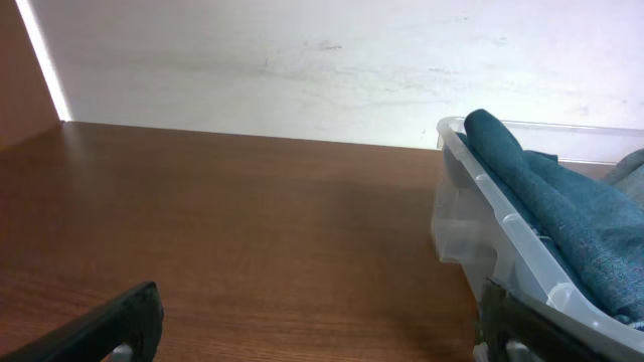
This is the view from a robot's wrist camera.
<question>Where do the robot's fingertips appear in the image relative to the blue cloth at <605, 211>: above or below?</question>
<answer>below</answer>
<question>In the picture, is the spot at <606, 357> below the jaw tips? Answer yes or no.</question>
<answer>yes</answer>
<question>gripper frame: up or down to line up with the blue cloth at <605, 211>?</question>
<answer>down</answer>
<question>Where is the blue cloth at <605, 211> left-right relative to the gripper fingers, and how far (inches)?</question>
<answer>9 in to the right</answer>
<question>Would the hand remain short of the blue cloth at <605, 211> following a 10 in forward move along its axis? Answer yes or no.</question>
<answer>no</answer>
